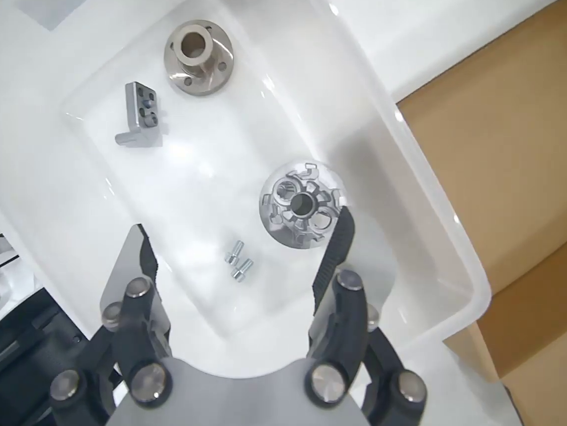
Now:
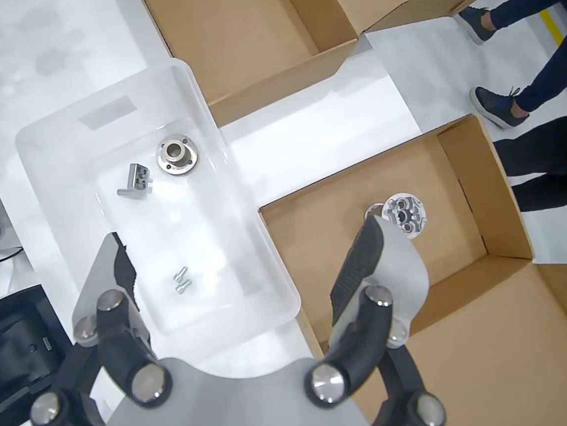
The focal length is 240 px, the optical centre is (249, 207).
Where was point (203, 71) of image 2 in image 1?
out of view
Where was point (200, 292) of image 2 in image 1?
[265, 278]
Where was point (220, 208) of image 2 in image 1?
[281, 143]
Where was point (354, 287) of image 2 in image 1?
on the gripper
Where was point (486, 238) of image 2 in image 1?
out of view
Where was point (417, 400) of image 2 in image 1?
on the gripper
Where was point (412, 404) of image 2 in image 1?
on the gripper
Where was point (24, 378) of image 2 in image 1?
hidden
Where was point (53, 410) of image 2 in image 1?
on the gripper
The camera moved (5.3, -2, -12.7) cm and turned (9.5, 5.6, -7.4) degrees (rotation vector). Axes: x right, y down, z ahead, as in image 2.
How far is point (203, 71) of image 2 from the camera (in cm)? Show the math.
Same point in image 1: out of view, so can't triangulate
Estimated depth ≈ 34.5 cm
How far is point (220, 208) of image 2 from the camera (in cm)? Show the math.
Same point in image 1: (281, 143)
Lens distortion: small
Corrected for the turn = (281, 143) rotated by (-9.5, -5.6, 7.4) degrees = (262, 187)
Parallax in x = 262 - 220 = 42 px
Pixels from centre = 262 - 249 = 13 px
Depth = (focal length · move right - pixels from centre · move ahead) / parallax = (240 · 5.3 - 13 · (-12.7)) / 42 = (1272 - (-165.1)) / 42 = 1437.1 / 42 = 34.2 cm
